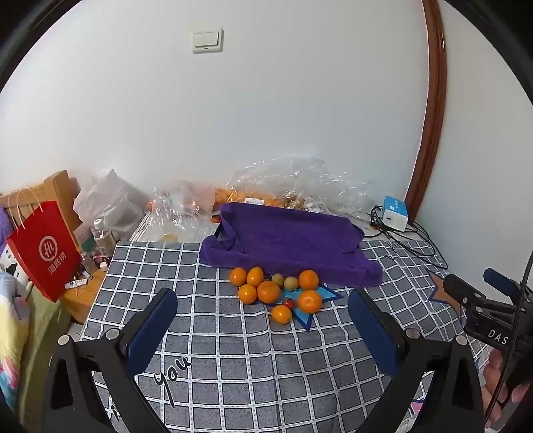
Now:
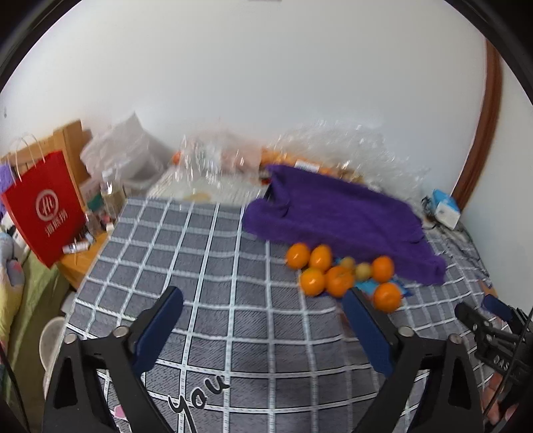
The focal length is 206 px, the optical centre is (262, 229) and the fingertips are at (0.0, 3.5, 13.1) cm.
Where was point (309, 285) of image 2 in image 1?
[244, 296]
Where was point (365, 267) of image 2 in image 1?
[291, 280]
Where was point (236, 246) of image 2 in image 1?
[195, 274]
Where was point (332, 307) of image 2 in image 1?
[263, 311]
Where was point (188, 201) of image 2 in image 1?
[161, 242]
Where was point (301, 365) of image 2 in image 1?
[238, 350]
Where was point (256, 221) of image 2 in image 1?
[208, 254]
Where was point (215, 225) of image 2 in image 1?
[181, 259]
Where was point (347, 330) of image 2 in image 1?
[274, 326]
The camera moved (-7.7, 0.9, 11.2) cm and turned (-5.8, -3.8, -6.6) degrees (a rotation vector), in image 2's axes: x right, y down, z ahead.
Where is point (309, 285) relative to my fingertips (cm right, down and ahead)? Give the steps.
Match in image 1: (244, 296)
Lens distortion: too large to triangulate
Estimated depth ~ 23.7 cm
Right of the camera ~ 5.7 cm
Down from the camera ~ 6.7 cm
From the fingertips = (right, down, depth) - fingertips = (5.7, 6.7, 23.7) - (0.0, 3.5, 13.1) = (5.7, 3.2, 10.6) cm
Would closing now pinch that exact spot? no
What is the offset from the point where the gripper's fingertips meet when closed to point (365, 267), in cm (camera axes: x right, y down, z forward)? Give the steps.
Match in image 1: (291, 280)
Lens distortion: too large to triangulate
Estimated depth ~ 26.2 cm
Right of the camera ~ 14.5 cm
Down from the camera ~ 5.4 cm
From the fingertips = (right, down, depth) - fingertips = (14.5, 5.4, 26.2) - (0.0, 3.5, 13.1) = (14.5, 1.9, 13.1) cm
Would closing now pinch that exact spot? no
